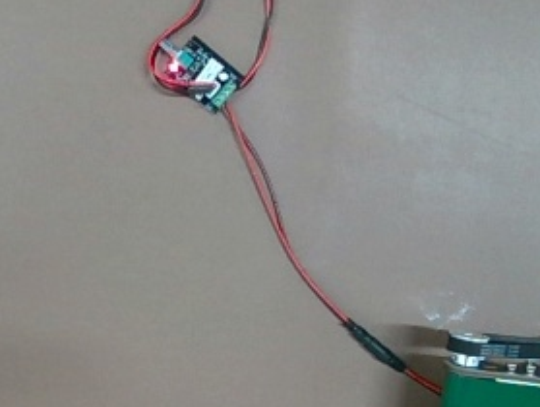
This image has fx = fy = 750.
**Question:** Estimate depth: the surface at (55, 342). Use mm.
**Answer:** about 561 millimeters

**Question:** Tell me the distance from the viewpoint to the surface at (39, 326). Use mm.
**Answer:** about 559 millimeters

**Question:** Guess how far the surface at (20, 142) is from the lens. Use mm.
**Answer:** about 550 millimeters

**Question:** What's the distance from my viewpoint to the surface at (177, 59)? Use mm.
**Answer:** about 553 millimeters

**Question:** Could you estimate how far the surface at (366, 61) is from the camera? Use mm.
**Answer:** about 582 millimeters

